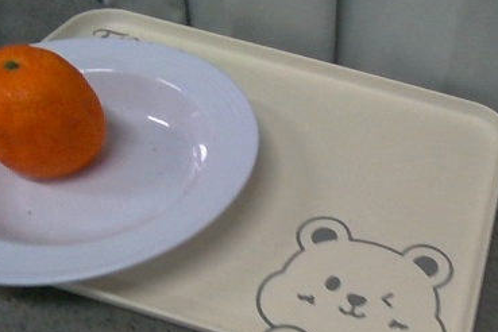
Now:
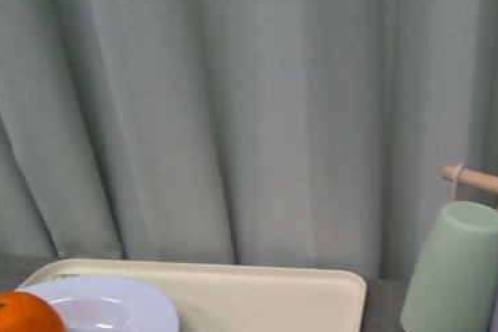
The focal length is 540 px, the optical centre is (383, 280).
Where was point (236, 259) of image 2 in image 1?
[336, 55]
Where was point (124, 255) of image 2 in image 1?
[188, 19]
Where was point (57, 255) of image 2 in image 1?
[100, 0]
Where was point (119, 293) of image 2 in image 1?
[180, 75]
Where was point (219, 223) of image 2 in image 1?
out of view
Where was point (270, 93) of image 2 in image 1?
out of view
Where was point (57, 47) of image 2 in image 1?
out of view
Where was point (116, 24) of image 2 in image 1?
out of view
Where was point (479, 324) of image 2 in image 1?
out of view
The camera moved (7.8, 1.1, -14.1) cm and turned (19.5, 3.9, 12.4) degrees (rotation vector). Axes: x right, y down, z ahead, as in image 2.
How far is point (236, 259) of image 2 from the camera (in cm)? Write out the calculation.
Same point in image 1: (336, 55)
Lens distortion: small
Without the rotation = (336, 55) rotated by (-19.5, -3.9, -12.4) degrees = (278, 266)
Parallax in x = 278 - 236 = 42 px
Pixels from centre = 278 - 383 = -105 px
Depth = (focal length · move right - pixels from centre · move ahead) / parallax = (540 · 7.8 - (-105) · (-14.1)) / 42 = (4212 - 1480.5) / 42 = 2731.5 / 42 = 65.0 cm
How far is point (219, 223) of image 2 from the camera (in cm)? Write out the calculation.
Same point in image 1: out of view, so can't triangulate
Depth ≈ 62.0 cm
